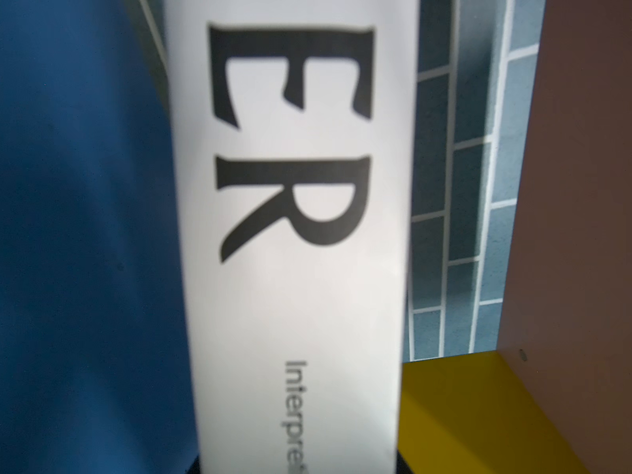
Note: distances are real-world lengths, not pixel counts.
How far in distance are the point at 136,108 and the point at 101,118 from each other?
34 mm

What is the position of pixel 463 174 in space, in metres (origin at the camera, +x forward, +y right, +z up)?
(0.293, 0.152, 0.058)

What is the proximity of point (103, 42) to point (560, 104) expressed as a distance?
10.62 inches

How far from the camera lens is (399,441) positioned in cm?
23.0

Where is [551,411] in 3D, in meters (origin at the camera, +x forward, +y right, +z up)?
(0.223, 0.194, -0.135)

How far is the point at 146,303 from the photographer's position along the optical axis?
133 mm

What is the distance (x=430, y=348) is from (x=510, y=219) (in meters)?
0.195

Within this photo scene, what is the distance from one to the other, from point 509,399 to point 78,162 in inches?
14.07

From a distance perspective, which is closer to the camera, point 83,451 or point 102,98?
point 83,451

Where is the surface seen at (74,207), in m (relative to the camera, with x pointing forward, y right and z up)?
(0.104, -0.101, 0.011)

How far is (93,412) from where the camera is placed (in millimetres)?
92

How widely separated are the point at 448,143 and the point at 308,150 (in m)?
0.273

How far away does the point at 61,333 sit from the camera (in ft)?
0.288

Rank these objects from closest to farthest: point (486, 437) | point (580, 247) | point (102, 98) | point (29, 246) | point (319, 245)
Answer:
point (319, 245) < point (29, 246) < point (102, 98) < point (580, 247) < point (486, 437)

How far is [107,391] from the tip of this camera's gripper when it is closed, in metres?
0.080

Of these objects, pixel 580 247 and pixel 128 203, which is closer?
pixel 128 203

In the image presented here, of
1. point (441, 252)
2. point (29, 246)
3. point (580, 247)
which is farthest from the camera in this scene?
point (441, 252)

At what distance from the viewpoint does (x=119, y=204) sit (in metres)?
0.129

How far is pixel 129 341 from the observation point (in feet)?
0.383

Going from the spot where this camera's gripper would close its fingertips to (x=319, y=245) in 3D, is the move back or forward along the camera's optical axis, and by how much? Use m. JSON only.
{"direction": "back", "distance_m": 0.039}

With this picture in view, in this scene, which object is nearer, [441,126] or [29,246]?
[29,246]

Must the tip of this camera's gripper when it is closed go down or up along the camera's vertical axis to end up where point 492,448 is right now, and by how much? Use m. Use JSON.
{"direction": "down", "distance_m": 0.105}

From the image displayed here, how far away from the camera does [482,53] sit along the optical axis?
252mm

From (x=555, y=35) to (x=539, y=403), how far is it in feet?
0.854

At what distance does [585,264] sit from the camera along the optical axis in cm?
17.9

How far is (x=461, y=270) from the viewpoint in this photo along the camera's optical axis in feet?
1.119

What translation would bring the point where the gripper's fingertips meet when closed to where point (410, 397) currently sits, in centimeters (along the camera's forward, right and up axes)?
(17.5, 10.2, -9.4)
